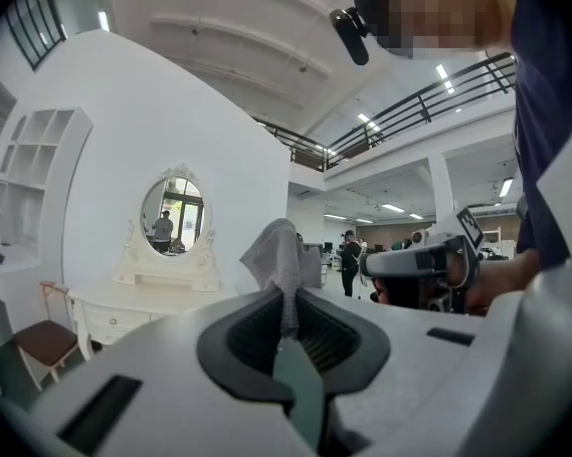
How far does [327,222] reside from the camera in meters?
5.39

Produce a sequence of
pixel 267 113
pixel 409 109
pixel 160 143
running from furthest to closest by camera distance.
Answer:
pixel 267 113
pixel 409 109
pixel 160 143

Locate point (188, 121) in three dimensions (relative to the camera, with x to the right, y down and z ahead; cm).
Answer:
(-80.7, -86.3, 94.5)

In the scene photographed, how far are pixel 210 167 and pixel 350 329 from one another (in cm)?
126.1

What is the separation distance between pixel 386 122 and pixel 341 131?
2190 mm

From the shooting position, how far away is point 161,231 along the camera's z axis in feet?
2.99

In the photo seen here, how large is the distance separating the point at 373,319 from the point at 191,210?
1216mm

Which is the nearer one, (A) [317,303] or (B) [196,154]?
(A) [317,303]

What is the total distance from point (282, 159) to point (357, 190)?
3232 millimetres

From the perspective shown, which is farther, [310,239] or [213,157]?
[310,239]

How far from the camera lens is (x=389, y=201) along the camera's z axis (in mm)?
4375

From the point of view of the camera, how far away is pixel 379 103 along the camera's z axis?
10.407 ft

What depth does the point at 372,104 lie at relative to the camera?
327.8 cm

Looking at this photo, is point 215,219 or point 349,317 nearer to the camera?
point 349,317

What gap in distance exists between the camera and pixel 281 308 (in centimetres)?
10.1

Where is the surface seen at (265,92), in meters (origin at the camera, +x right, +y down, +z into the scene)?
(-0.702, -4.491, 3.925)

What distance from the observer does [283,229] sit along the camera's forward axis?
0.410ft

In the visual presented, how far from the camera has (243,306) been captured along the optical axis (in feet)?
0.27

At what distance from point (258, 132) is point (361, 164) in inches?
84.93

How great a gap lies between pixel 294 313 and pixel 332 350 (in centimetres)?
3.7

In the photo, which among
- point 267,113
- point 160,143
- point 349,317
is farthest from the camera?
point 267,113

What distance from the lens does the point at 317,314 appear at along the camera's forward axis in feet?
0.27

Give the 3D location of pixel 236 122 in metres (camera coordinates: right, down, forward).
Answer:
(-0.451, -0.951, 1.146)
